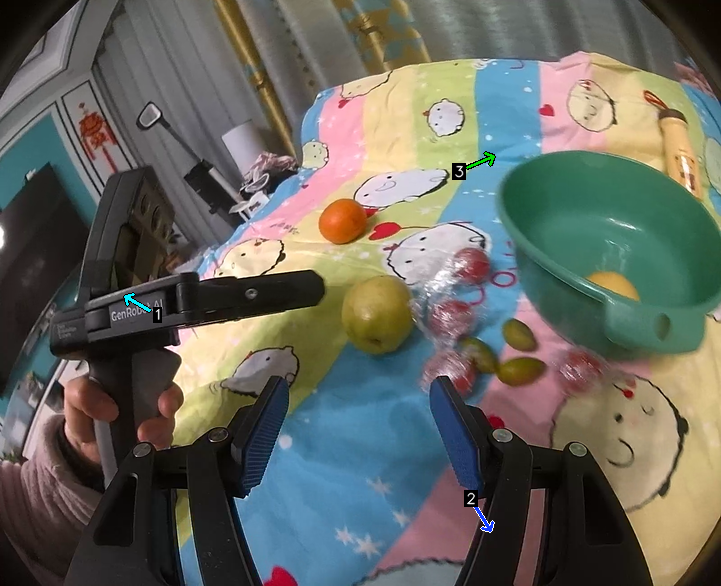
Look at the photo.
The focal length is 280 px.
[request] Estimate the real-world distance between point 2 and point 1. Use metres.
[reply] about 0.145 m
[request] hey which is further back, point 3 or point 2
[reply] point 3
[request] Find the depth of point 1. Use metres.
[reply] about 0.087 m
